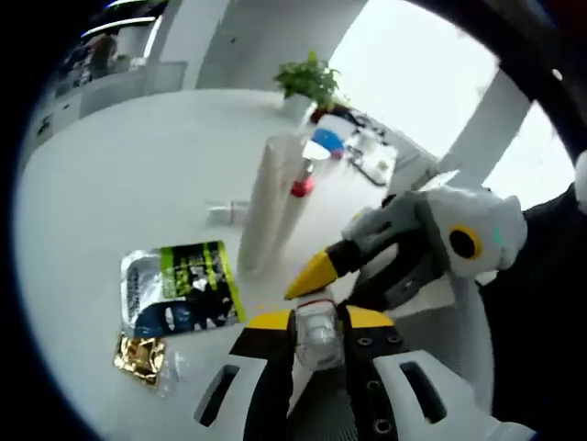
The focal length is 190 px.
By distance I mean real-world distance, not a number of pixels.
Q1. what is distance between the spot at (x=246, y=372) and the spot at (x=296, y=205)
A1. Best guess: 17.3 cm.

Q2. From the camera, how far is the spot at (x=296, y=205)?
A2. Depth: 20.7 cm.

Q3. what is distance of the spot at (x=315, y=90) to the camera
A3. Estimated at 75.8 cm.

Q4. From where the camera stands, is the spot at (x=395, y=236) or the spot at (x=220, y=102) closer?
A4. Going with the spot at (x=395, y=236).

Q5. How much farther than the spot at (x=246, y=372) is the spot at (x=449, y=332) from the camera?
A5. My estimate is 11.3 cm.

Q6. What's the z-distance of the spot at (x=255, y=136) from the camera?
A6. Somewhere near 54.5 cm.

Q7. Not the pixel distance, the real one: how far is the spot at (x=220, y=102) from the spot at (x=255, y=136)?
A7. It's about 41.1 cm.

